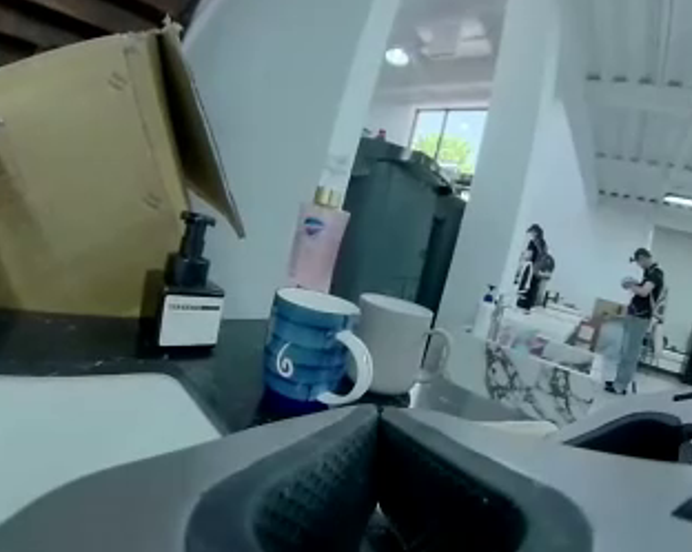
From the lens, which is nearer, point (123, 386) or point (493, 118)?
point (123, 386)

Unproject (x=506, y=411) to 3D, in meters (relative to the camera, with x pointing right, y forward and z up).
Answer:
(0.186, 0.359, -0.163)

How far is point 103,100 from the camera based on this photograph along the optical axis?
9.83 inches

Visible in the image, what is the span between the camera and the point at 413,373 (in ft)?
1.14

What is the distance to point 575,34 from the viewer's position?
1.84m

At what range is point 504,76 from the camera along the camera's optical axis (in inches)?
50.99

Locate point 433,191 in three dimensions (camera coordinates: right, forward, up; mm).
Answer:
(349, 1276, 336)

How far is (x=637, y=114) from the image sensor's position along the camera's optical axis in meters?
2.37

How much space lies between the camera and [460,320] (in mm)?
1390

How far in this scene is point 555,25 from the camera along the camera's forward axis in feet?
3.88

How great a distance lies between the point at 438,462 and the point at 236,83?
1.41m

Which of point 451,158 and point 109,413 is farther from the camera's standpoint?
point 451,158

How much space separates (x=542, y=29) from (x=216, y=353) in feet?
5.96

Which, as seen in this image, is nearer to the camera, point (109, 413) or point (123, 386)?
point (109, 413)

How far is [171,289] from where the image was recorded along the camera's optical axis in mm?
301

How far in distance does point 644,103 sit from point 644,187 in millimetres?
1568

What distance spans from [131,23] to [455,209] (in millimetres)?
2050

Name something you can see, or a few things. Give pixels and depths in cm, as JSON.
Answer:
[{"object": "blue cup", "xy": [313, 349], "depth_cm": 25.7}]
